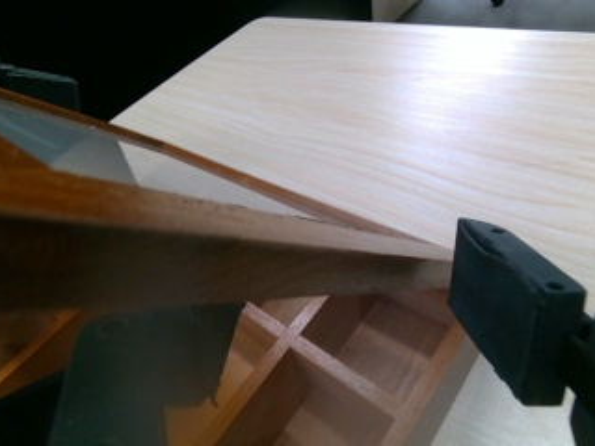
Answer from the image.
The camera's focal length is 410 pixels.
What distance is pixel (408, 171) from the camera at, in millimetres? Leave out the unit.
314
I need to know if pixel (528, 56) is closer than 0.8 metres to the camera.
Yes.
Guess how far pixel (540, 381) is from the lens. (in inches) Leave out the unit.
2.8
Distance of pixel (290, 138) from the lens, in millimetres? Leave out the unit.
392
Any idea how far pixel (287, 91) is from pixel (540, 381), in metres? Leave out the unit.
0.428
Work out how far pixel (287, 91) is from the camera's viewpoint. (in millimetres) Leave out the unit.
457
